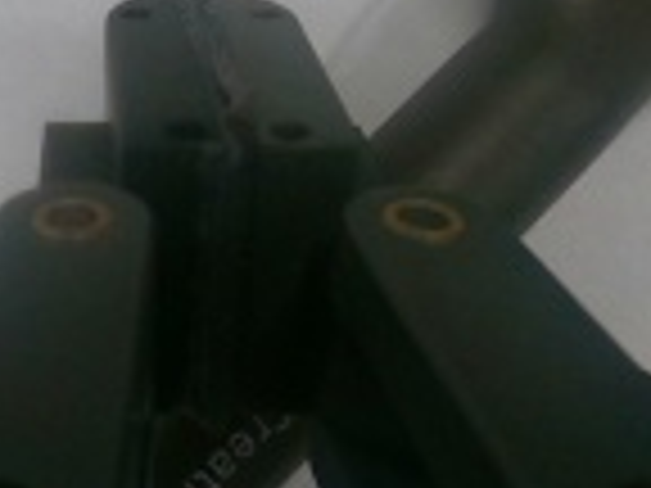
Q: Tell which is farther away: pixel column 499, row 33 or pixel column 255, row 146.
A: pixel column 499, row 33
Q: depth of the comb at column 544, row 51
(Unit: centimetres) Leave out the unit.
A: 10.5
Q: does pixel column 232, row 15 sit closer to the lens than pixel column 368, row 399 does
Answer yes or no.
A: No.
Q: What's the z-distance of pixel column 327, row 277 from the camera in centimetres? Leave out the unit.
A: 8.6
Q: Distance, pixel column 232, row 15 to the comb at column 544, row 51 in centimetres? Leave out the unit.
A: 3.2
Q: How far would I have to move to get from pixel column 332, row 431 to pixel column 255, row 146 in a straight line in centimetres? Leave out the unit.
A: 2.6
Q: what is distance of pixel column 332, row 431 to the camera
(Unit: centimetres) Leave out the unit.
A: 8.8
